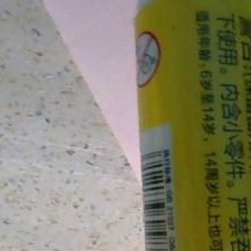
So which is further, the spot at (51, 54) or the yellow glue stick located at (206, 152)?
The spot at (51, 54).
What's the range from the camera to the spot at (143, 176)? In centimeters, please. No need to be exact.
8 centimeters.
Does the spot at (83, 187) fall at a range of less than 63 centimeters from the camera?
Yes.
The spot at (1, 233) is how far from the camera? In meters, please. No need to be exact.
0.28 meters.
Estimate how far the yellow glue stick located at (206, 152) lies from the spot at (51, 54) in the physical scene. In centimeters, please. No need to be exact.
17 centimeters.
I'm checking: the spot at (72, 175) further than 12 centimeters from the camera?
Yes.
